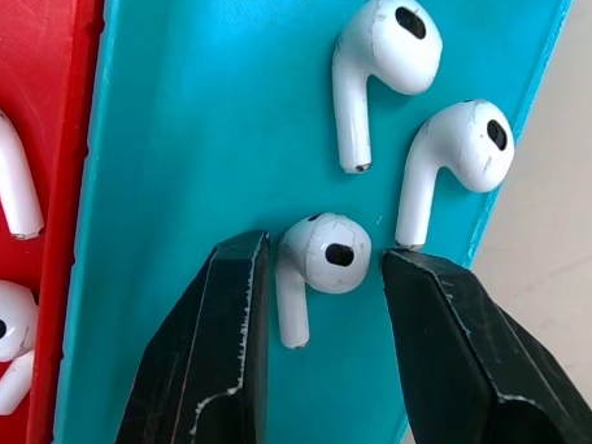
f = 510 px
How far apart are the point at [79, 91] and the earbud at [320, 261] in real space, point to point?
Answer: Around 47mm
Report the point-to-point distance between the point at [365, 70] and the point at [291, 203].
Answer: Around 27mm
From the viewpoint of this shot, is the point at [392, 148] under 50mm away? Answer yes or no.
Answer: No
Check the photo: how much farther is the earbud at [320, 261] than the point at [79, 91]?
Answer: Around 21mm
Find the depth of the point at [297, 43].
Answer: Around 90mm
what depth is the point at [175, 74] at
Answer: Around 85mm
